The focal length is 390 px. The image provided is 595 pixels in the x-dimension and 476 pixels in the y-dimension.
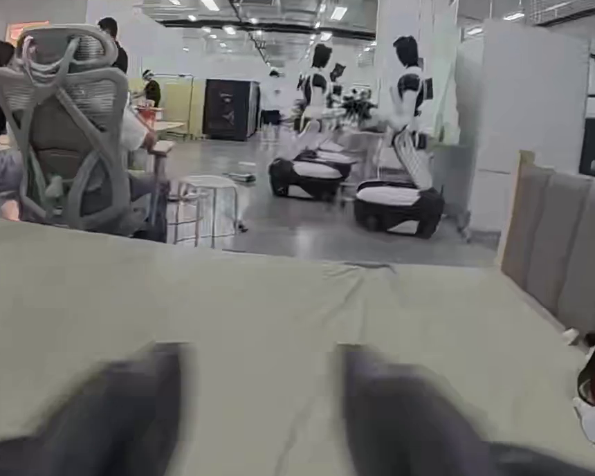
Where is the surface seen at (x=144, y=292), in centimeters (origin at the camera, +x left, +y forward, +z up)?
(34.1, 84.7, -13.0)

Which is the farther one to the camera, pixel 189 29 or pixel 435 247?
pixel 189 29

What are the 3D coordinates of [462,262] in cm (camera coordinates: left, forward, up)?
(-110.8, 252.6, -18.9)

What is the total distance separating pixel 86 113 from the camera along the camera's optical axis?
1112 millimetres

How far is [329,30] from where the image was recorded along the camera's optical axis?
21.752ft

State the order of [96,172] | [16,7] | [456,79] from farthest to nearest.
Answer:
[16,7] > [456,79] > [96,172]

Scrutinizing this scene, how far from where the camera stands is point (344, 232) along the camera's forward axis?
300.1 cm

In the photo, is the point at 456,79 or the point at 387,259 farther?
the point at 456,79

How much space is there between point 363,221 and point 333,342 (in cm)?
241.0

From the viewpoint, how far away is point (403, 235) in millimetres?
3014

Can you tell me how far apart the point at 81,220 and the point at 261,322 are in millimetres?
873

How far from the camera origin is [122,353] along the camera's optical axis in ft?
2.059

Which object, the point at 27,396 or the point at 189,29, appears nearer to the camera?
the point at 27,396

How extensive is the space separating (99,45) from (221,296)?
88.3 cm

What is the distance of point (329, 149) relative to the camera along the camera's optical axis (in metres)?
4.164

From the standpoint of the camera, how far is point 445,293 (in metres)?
0.992

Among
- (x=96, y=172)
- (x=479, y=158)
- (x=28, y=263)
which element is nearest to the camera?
(x=28, y=263)

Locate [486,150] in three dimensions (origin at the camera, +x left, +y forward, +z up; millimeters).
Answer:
(-1500, 2845, 643)

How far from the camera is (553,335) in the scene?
775 millimetres

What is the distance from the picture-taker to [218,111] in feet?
22.822

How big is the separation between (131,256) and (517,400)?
3.162 feet

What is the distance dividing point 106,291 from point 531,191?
1.128 metres

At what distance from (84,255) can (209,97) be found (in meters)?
6.528
